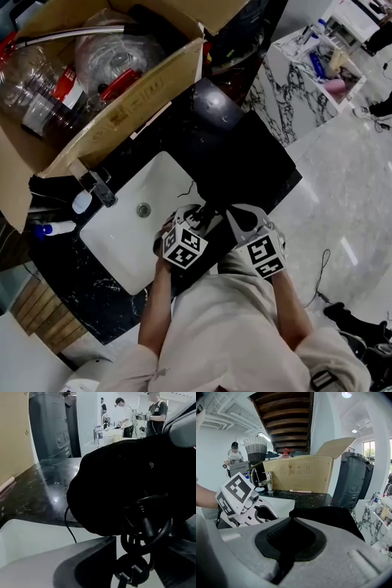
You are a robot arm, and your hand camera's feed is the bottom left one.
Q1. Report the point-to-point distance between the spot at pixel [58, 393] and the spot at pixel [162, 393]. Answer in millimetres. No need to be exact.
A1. 4393 mm

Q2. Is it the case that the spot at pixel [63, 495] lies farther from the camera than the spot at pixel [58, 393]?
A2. no

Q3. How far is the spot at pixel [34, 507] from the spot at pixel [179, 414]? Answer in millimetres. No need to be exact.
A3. 259 mm

